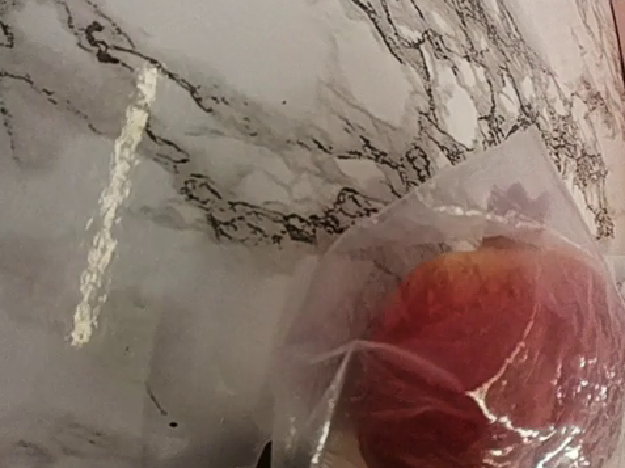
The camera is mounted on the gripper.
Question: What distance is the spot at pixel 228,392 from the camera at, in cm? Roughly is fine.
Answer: 9 cm

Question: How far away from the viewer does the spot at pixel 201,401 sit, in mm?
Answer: 89 mm

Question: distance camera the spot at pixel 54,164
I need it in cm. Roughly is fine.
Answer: 7 cm

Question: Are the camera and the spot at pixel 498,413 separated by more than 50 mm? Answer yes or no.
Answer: Yes

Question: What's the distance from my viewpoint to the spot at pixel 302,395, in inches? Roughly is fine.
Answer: 4 in

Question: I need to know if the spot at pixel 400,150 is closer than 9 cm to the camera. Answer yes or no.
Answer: No

